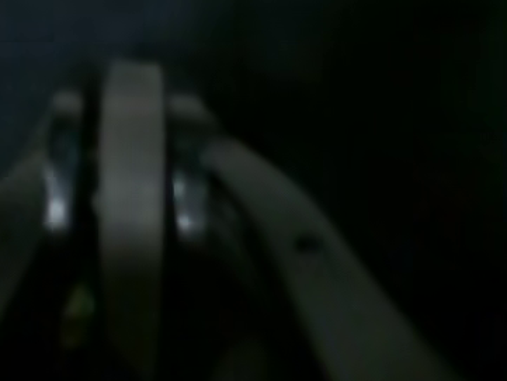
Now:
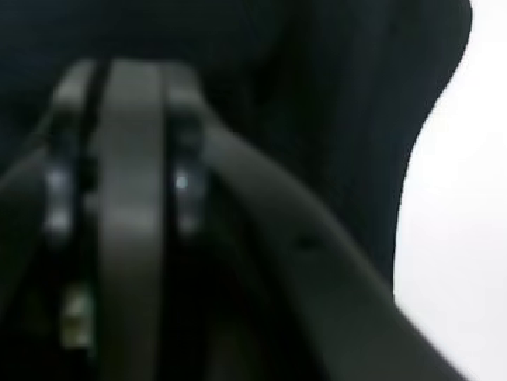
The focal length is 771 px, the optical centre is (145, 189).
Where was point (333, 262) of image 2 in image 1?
on the gripper
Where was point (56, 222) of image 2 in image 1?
on the gripper
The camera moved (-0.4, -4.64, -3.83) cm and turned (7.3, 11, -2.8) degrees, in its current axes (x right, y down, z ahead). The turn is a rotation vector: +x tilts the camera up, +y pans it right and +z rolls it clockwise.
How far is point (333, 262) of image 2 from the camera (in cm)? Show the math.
Match in image 1: it moves with the camera, so can't triangulate
Depth ~ 8.1 cm
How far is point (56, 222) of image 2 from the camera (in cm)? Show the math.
Match in image 1: it moves with the camera, so can't triangulate
Depth ~ 9.2 cm
